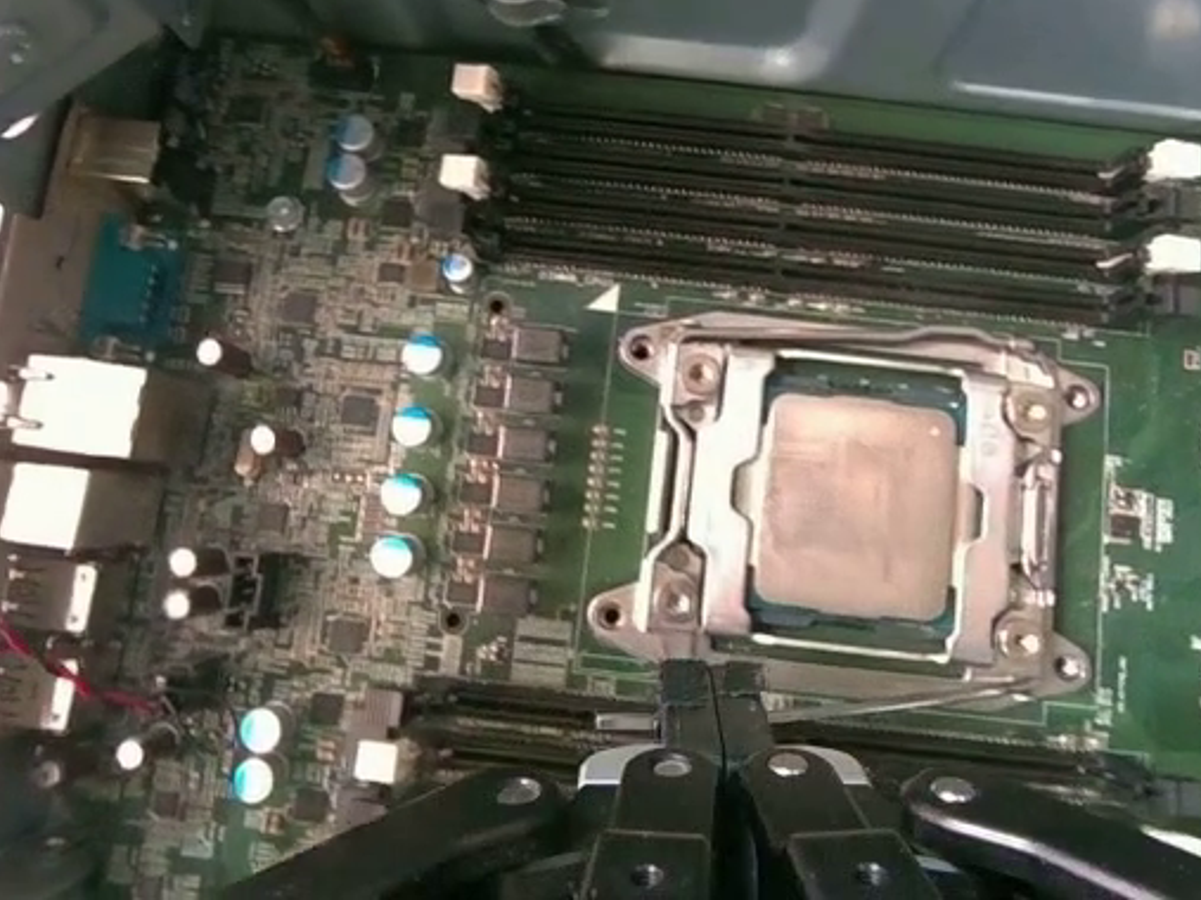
### Before I do anything, I need to know how wide the chip is. In cm, please.
Approximately 4.0 cm.

### For this image, determine the depth of the chip. In cm, please.
Approximately 18.8 cm.

